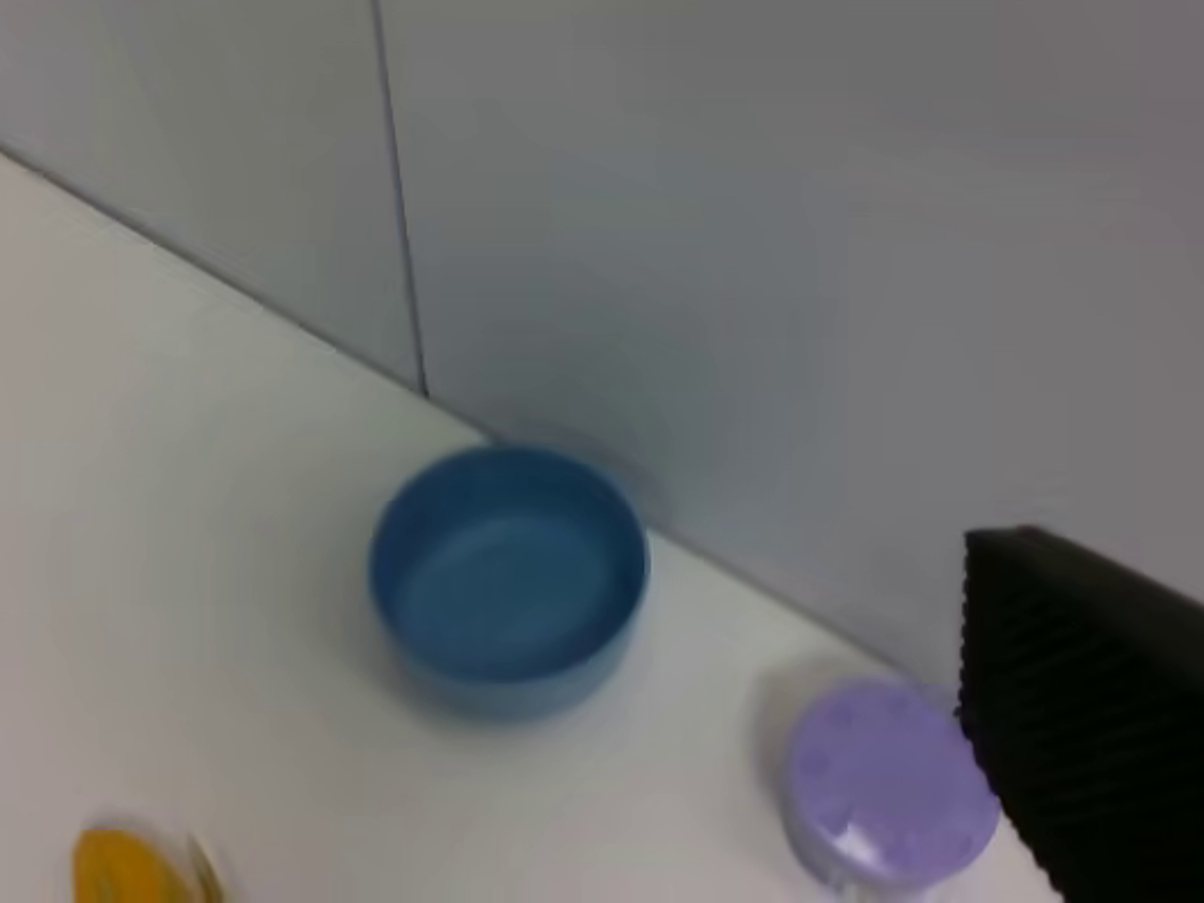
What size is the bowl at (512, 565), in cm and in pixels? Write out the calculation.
True size ≈ 12.0 cm
Opposite edges: (461, 709), (547, 451)
Apparent size = sqrt((547 - 461)^2 + (709 - 451)^2) = 272 px
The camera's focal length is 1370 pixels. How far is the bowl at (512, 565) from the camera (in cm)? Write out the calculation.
Depth = focal length * true size / apparent size = 1370 * 12.0 / 272 = 60.4 cm
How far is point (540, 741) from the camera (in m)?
0.57
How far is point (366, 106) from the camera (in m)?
0.55
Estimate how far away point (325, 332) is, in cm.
71.4
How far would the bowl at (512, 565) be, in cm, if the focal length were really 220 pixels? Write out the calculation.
Depth = focal length * true size / apparent size = 220 * 12.0 / 272 = 9.7 cm
